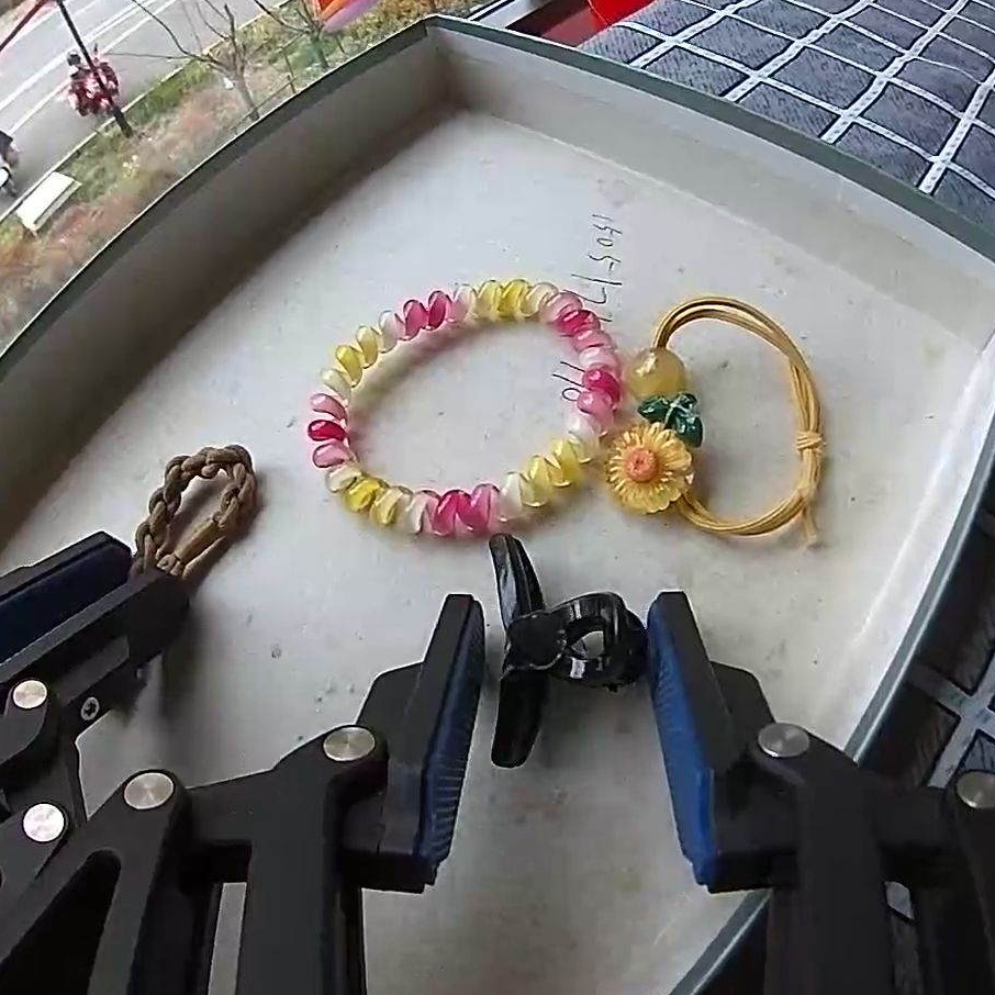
Suppose the image is a map with north at the bottom. Is the black hair clip near column 581, row 640 north of the sunflower charm near column 648, row 467?
yes
With the gripper at the image centre, which of its sides is more likely to bump the sunflower charm near column 648, row 467, right or left?
right
